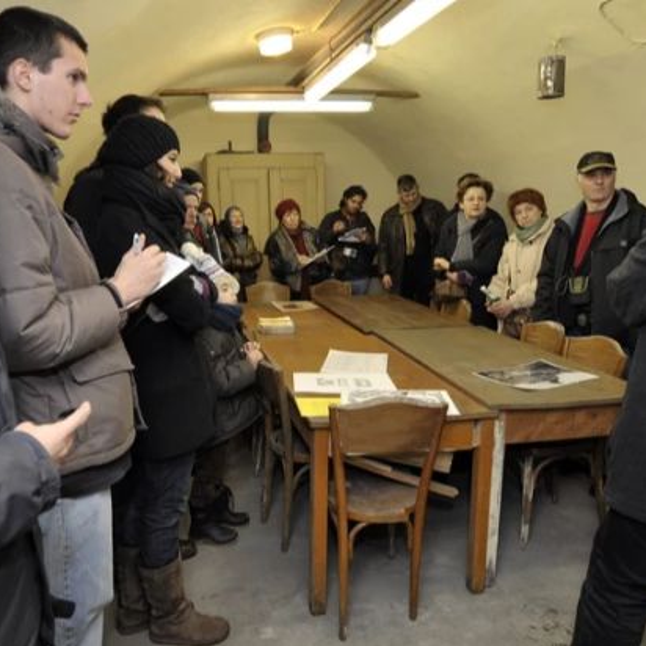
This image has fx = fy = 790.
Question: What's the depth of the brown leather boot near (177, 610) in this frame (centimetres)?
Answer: about 255.6 cm

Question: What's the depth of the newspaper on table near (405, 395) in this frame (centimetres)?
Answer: about 255.6 cm

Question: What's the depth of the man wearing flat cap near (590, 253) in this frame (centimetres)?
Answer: about 355.4 cm

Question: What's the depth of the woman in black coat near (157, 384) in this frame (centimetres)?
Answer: about 231.8 cm

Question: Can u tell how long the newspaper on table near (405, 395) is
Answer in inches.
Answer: about 14.8 in

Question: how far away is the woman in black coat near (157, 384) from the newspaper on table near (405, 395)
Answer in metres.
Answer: about 0.802 m

